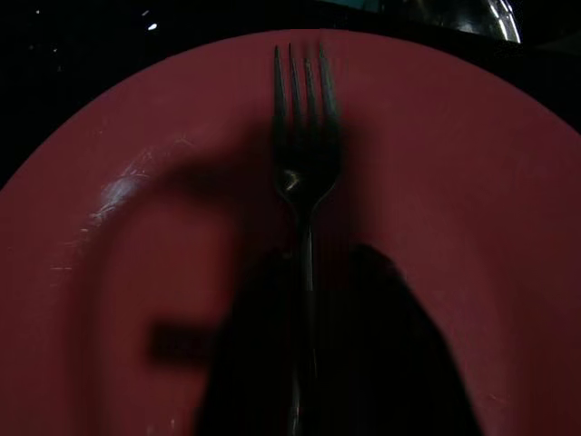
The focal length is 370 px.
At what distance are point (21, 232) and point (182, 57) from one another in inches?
2.98

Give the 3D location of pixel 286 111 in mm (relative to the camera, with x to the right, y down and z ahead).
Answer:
(-3, -35, 123)

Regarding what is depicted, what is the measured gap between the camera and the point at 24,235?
4.35 inches

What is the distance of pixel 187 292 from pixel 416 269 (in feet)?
0.23

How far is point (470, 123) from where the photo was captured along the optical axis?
4.47 inches

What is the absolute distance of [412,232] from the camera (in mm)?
113

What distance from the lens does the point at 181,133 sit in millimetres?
126

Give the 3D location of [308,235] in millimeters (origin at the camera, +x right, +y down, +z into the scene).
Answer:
(4, 6, 109)

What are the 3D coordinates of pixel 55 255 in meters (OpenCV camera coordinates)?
(-0.075, 0.012, 0.114)

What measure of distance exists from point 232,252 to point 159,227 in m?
0.03

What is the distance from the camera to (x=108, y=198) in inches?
4.84

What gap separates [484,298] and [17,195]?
0.14 m

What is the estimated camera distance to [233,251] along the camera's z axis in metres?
0.12

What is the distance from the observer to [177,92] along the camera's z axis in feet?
0.41

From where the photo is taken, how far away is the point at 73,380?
10.4 centimetres

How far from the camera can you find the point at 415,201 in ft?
0.38

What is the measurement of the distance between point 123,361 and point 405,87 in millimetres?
121
